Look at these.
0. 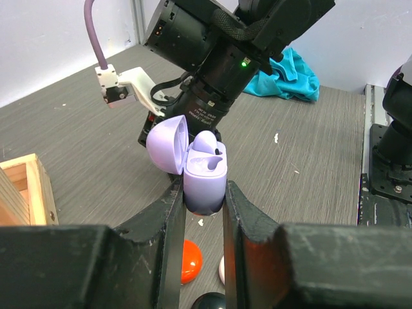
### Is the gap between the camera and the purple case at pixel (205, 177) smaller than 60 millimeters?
No.

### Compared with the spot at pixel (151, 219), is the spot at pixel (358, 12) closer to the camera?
No.

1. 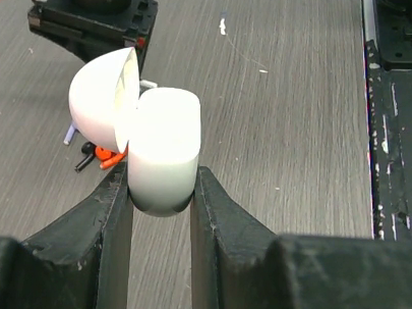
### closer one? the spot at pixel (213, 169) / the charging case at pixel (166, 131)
The charging case at pixel (166, 131).

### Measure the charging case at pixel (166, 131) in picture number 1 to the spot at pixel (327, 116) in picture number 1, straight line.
Approx. 287 millimeters.

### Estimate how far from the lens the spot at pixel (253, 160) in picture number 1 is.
Approx. 351 millimeters.

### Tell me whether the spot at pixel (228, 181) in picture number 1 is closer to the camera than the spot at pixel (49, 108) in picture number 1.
Yes.

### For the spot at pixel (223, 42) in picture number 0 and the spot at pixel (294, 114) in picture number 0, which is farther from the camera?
The spot at pixel (294, 114) in picture number 0.

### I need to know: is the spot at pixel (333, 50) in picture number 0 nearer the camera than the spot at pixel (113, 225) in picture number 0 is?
No.

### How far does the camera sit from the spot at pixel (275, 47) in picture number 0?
Approx. 235 millimeters.

